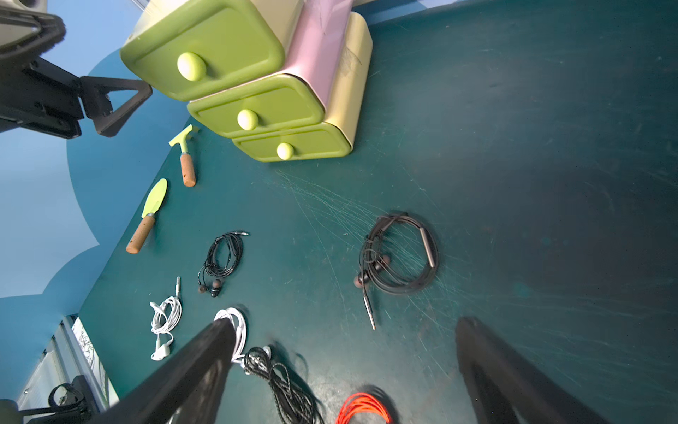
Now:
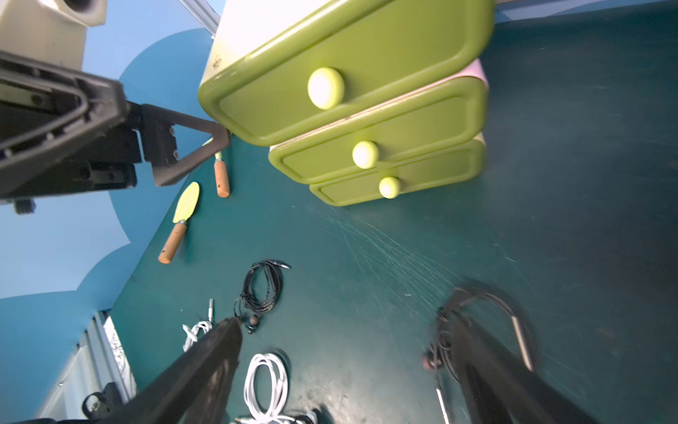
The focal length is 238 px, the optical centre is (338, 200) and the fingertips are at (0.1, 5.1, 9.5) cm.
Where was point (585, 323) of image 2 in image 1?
[472, 224]
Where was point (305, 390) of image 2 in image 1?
[262, 332]
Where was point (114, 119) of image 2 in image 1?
[58, 36]
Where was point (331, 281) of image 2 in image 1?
[284, 238]
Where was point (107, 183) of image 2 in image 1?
[57, 127]
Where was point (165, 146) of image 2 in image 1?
[102, 105]
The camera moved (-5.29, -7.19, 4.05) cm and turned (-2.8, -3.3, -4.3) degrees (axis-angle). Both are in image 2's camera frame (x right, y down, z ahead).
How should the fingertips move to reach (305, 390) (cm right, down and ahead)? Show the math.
Same point in image 1: (262, 332)
Lens distortion: small
Corrected for the turn = (262, 332) rotated by (2.8, 3.3, 4.3) degrees = (270, 310)
Disparity in y = 310 - 390 = -80 px
Pixels from centre = 310 - 200 = 110 px
Depth = (focal length * move down - pixels from centre * move ahead) / disparity = (238 * (-7.19) - 110 * 4.05) / (-80) = (-1711.22 - 445.5) / (-80) = -2156.72 / (-80) = 27.0 cm
Right of the camera ≈ -3.7 cm
Down from the camera ≈ 20.2 cm
Offset = (right, down, depth) - fingertips = (-3.7, 20.2, 27.0) - (0.1, 5.1, 9.5) = (-3.8, 15.1, 17.5) cm
Would the fingertips close on that exact spot? no
